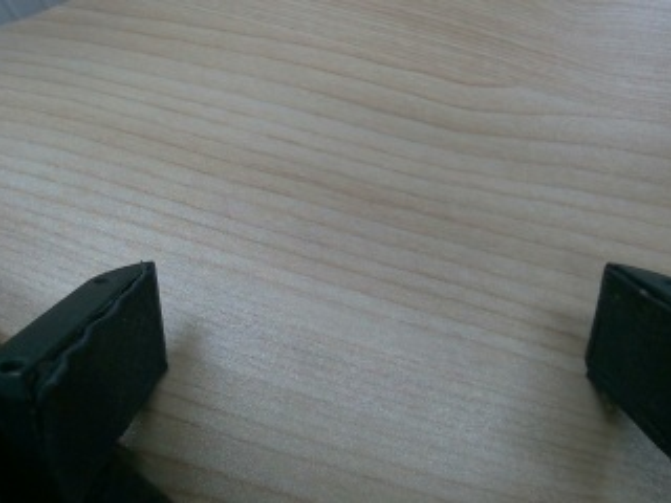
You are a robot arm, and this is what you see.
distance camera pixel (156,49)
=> About 141 millimeters
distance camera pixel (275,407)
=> About 91 millimeters
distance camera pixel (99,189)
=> About 116 millimeters
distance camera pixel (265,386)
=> About 93 millimeters
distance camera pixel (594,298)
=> About 102 millimeters
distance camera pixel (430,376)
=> About 94 millimeters
